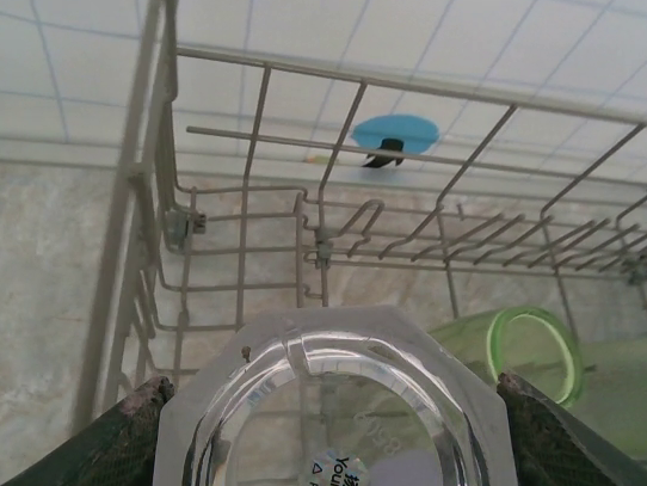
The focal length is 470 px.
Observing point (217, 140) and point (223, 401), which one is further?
point (217, 140)

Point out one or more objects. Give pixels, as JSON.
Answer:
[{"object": "clear cup", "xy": [330, 419]}]

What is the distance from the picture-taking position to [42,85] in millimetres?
373

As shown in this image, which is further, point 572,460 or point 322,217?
point 322,217

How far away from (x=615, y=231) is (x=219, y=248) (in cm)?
41.6

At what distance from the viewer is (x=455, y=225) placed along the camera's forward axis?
0.466 meters

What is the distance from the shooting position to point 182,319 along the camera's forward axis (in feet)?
1.170

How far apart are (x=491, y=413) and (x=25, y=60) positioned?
408mm

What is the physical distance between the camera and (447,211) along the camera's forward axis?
18.57 inches

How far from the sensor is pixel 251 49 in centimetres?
36.2

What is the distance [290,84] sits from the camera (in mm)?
395

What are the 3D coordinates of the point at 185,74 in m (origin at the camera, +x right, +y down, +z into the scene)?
(-0.111, -0.136, 0.377)

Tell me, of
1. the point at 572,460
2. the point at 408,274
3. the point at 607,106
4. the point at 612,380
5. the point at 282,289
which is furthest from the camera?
the point at 607,106

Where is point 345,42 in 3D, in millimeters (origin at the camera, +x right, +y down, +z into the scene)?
(17, -157, 365)

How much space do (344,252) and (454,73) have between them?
18.2 cm

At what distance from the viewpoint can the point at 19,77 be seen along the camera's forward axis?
364 mm

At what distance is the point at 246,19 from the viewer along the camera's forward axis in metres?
0.340

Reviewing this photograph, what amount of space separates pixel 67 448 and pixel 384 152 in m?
0.434
